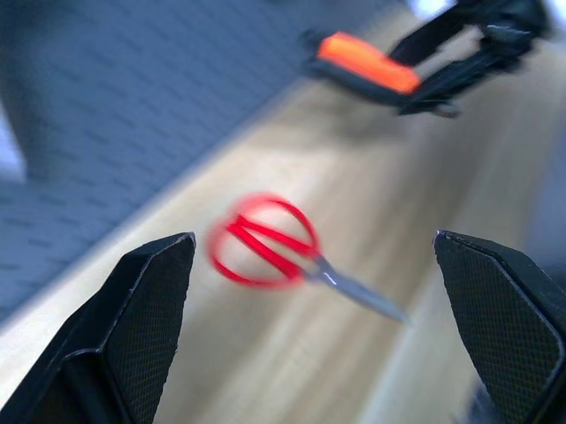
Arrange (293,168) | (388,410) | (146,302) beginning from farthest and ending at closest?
(293,168), (388,410), (146,302)

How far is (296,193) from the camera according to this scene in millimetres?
333

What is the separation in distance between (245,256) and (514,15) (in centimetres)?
24.6

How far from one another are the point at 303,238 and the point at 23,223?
8.19 inches

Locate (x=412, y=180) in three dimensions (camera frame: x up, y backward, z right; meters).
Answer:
(0.033, -0.340, 0.128)

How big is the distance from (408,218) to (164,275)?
0.269 m

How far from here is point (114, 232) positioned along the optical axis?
12.20 inches

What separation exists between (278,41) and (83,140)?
0.753 ft

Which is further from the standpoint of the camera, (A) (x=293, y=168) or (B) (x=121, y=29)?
(A) (x=293, y=168)

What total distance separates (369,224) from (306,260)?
6.7 cm

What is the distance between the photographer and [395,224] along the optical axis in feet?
1.004

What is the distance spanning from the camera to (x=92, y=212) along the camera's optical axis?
283 mm

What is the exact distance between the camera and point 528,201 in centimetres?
31.7

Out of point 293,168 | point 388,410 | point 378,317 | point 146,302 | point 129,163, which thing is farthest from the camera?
point 293,168

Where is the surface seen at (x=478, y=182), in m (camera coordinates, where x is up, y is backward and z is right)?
(0.031, -0.336, 0.191)

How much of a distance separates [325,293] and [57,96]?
226mm

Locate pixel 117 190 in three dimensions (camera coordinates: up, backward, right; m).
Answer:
(0.020, -0.293, -0.138)

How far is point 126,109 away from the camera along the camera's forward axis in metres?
0.264

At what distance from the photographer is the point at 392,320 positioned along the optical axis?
9.77 inches

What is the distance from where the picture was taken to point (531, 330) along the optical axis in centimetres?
6.2

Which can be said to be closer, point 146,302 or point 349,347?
point 146,302

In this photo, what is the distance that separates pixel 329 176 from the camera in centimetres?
34.7
